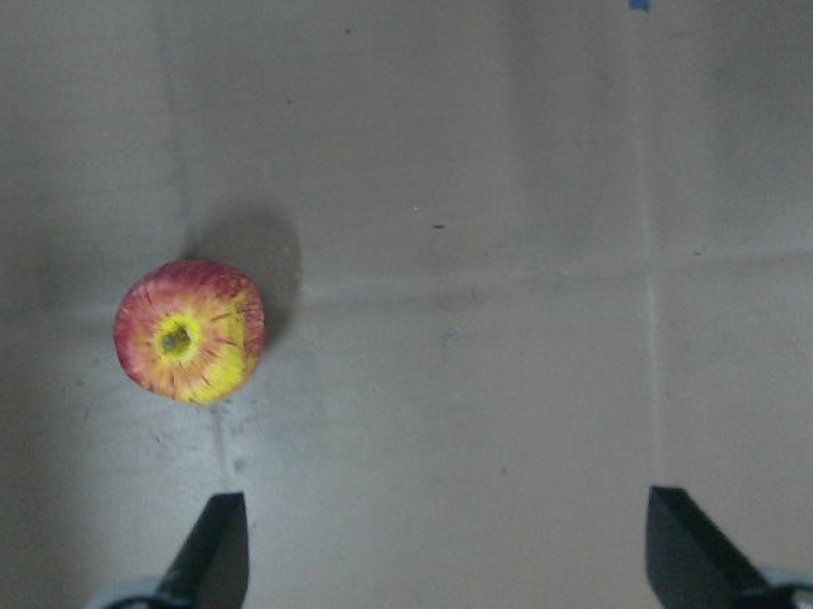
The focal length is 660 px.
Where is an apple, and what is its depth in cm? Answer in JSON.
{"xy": [188, 334], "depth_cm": 30.7}
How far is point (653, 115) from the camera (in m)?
0.346
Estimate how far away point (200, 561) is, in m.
0.117
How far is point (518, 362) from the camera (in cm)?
36.2
